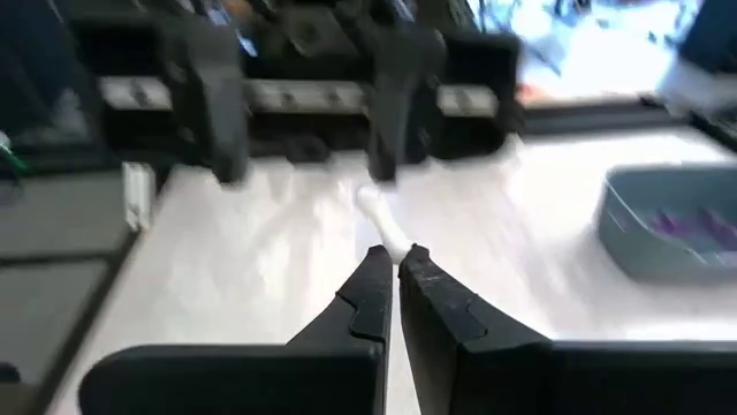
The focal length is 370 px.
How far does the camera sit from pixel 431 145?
0.172m

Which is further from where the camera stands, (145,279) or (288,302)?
(145,279)

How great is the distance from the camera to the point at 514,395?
0.144ft

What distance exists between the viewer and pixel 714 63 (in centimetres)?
261.6

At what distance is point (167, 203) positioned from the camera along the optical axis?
0.439 metres

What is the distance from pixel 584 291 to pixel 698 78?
3175mm

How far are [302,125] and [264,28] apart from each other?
42mm

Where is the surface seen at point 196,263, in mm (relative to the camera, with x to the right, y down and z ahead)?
(-166, 53, 364)

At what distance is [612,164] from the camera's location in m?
0.466

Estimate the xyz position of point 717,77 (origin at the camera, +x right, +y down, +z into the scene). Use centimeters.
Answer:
(237.7, -88.2, 252.3)

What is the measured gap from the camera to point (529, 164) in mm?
472

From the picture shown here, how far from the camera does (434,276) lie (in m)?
0.086

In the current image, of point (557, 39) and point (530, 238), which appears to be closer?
point (530, 238)

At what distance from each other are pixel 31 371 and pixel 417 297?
346 millimetres

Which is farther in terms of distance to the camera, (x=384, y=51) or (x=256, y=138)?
(x=256, y=138)

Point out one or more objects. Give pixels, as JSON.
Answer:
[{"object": "small white bone-shaped trinket", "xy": [380, 218]}]

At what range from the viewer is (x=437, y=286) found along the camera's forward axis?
80mm

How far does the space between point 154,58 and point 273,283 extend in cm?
24.1
